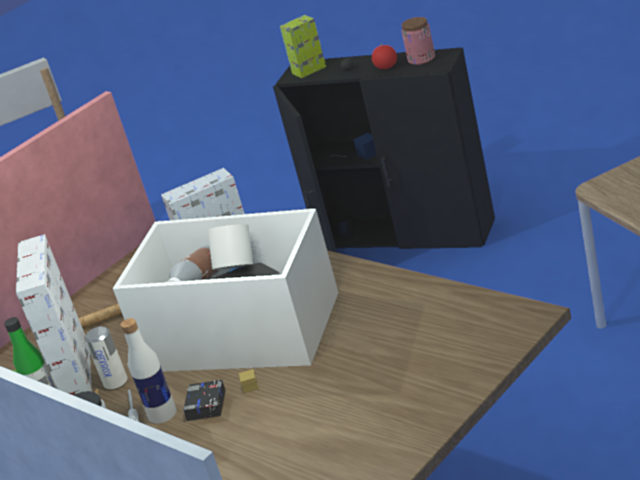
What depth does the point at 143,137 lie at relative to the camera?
18.242 ft

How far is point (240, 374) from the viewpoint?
2.577m

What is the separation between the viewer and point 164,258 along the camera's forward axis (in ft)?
9.292

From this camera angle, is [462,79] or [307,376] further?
[462,79]

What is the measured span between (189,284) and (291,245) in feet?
0.967

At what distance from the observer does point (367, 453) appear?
2.325m

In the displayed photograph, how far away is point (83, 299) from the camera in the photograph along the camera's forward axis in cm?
304.7

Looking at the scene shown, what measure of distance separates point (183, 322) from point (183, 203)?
0.372 m

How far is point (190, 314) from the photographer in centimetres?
260.1

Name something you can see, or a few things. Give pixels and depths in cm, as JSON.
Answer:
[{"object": "bottle", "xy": [194, 267], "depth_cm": 266.3}, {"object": "can", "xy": [106, 358], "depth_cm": 264.7}]

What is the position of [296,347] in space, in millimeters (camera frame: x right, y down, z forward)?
(-48, 220, 2583)

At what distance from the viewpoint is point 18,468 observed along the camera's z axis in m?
2.288

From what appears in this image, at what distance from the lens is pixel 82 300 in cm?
304.4

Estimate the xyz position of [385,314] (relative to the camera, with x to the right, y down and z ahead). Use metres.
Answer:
(0.140, 0.159, 2.695)

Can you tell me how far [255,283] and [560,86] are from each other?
2.829 m

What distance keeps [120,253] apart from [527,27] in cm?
286.6

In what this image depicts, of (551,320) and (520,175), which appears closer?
(551,320)

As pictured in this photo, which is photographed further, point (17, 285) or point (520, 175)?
point (520, 175)
